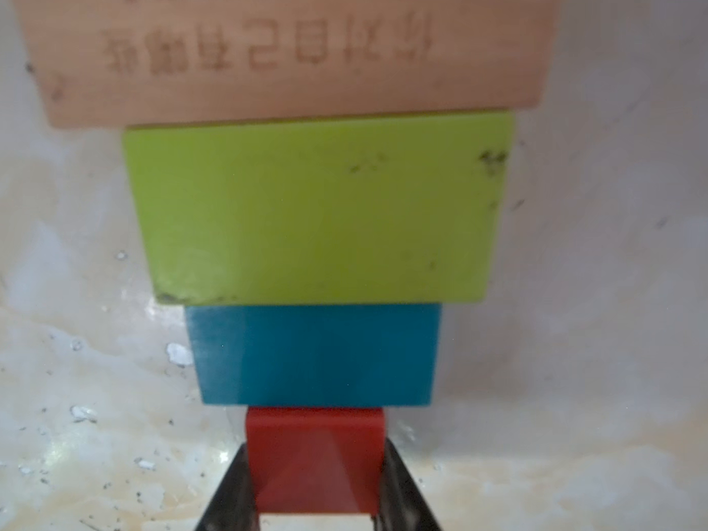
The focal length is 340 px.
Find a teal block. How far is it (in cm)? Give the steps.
Pixel: (274, 356)
Opposite edges: (195, 358), (435, 355)
Size in pixels = √((435 − 195)² + (358 − 355)²) = 240 px
Real size ≈ 4.8 cm
Distance = focal length × real size / size in pixels = 340 × 4.8 / 240 = 6.8 cm
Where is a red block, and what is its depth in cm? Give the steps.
Pixel: (315, 449)
Opposite edges: (249, 460), (382, 461)
Size in pixels = √((382 − 249)² + (461 − 460)²) = 133 px
Real size ≈ 3.0 cm
Distance = focal length × real size / size in pixels = 340 × 3.0 / 133 = 7.7 cm
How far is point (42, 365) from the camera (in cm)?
9.1
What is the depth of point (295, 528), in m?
0.111
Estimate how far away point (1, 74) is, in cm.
6.5
